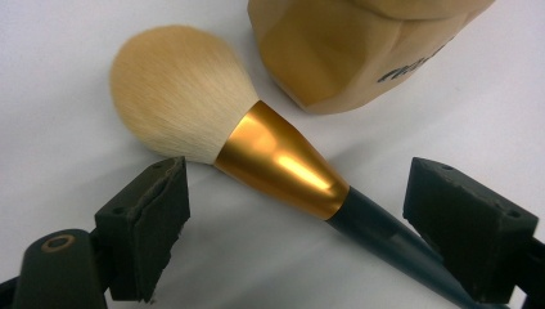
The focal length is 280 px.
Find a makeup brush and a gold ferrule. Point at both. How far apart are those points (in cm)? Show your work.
Makeup brush: at (189, 107), depth ~ 9.2 cm
Gold ferrule: at (268, 157), depth ~ 9.8 cm
Offset across the image ~ 3.1 cm
Depth offset = 9.8 - 9.2 = 0.6 cm
Distance = sqrt(offset across the image**2 + depth offset**2) = sqrt(3.1**2 + 0.6**2) = 3.2 cm
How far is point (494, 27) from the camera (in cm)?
14.8
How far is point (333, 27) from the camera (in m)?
0.078
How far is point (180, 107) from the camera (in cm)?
9.2
